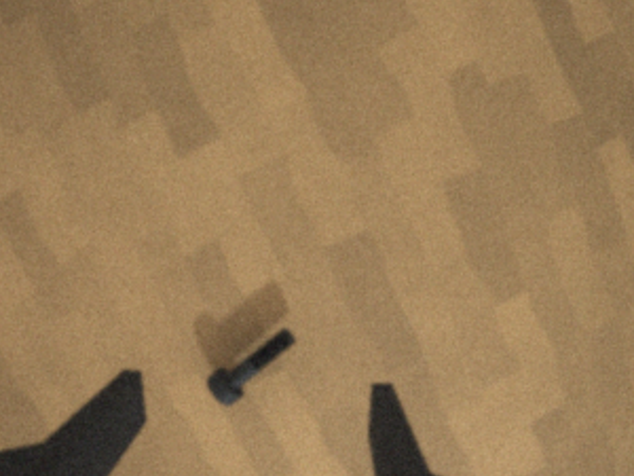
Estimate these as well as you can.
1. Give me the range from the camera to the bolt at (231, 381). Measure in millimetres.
roughly 233 mm
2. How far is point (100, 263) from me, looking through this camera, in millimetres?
roughly 239 mm
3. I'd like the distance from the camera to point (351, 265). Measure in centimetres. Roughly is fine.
roughly 24 cm
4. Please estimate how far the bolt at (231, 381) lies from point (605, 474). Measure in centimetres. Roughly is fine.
roughly 25 cm
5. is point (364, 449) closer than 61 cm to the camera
yep
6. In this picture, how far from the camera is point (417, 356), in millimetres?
roughly 247 mm
